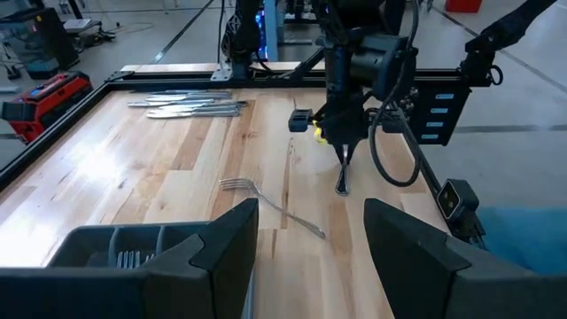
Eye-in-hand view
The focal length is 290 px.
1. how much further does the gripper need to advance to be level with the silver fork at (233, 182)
Roughly 0.35 metres.
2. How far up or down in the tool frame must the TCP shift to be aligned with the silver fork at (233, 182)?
0.14 metres down.
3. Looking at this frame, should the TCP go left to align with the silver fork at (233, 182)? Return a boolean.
True
